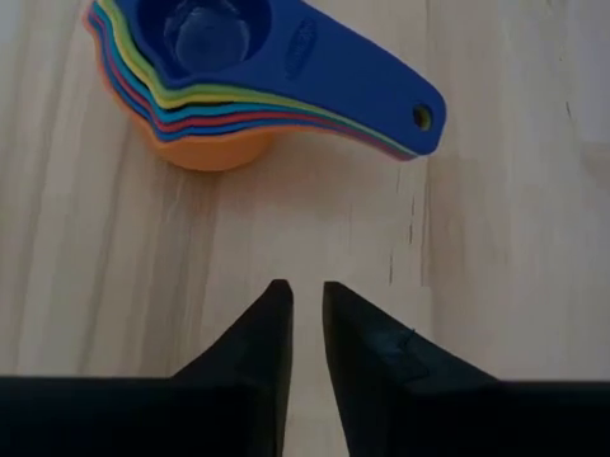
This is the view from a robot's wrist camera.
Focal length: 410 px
spatial distance the surface at (x=113, y=330) to the surface at (x=367, y=400):
15.2 cm
the surface at (x=308, y=149) to the surface at (x=54, y=72) straight line:
14.0 cm
relative depth the surface at (x=54, y=72) wrt the surface at (x=367, y=400):
13.4 cm
sensor-to-surface at (x=308, y=149) distance:
22.2 cm
proximity winner the surface at (x=70, y=192) vs the surface at (x=548, y=192):
The surface at (x=70, y=192)
lens-to-surface at (x=113, y=330) distance:
18.6 cm
depth to the surface at (x=176, y=210):
20.3 cm
